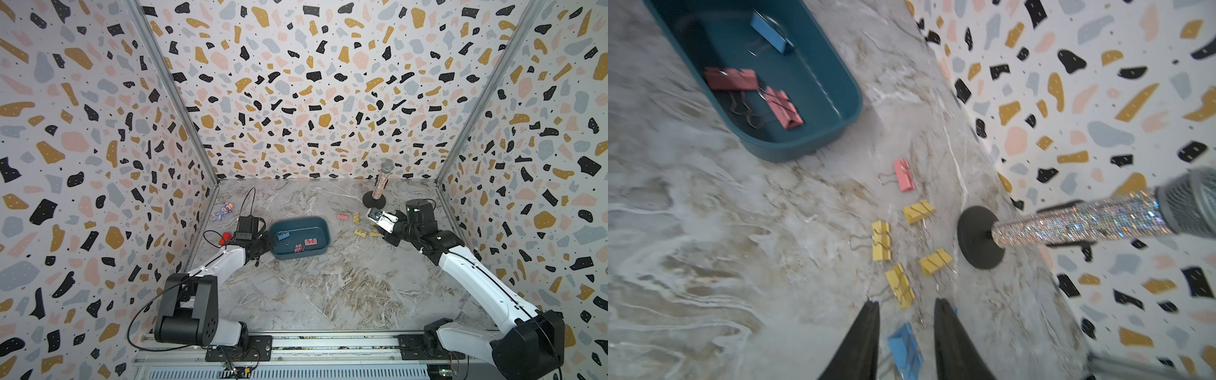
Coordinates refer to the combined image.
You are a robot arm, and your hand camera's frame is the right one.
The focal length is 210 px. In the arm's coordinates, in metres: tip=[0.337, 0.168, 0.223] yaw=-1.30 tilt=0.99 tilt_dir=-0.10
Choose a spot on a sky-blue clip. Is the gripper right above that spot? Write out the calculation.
Sky-blue clip: pixel (903, 348)
Spot straight below the gripper: (825, 298)
Error right in the picture ≈ 0.099 m
Error up in the picture ≈ -0.052 m
Picture right, in the arm's axes = (cos(yaw), sin(yaw)) = (cos(-1.30), sin(-1.30)) = (0.267, -0.964)
Picture up, in the arm's axes = (-sin(yaw), cos(yaw)) = (0.964, 0.267)
Move = error right · picture right + error up · picture up = 0.099 · (0.267, -0.964) + (-0.052) · (0.964, 0.267) = (-0.024, -0.109) m
Goal = tip + move = (0.337, 0.168) + (-0.024, -0.109) = (0.313, 0.059) m
Distance to move = √((-0.024)² + (-0.109)²) = 0.112 m
Lined up (within 0.02 m)? 0.112 ≥ 0.02, so no
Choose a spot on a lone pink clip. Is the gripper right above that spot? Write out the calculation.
Lone pink clip: pixel (903, 174)
Spot straight below the gripper: (825, 298)
Error right in the picture ≈ 0.092 m
Error up in the picture ≈ 0.175 m
Picture right, in the arm's axes = (cos(yaw), sin(yaw)) = (cos(-1.30), sin(-1.30)) = (0.267, -0.964)
Picture up, in the arm's axes = (-sin(yaw), cos(yaw)) = (0.964, 0.267)
Move = error right · picture right + error up · picture up = 0.092 · (0.267, -0.964) + 0.175 · (0.964, 0.267) = (0.193, -0.042) m
Goal = tip + move = (0.337, 0.168) + (0.193, -0.042) = (0.530, 0.126) m
Distance to move = √(0.193² + (-0.042)²) = 0.198 m
Lined up (within 0.02 m)? 0.198 ≥ 0.02, so no
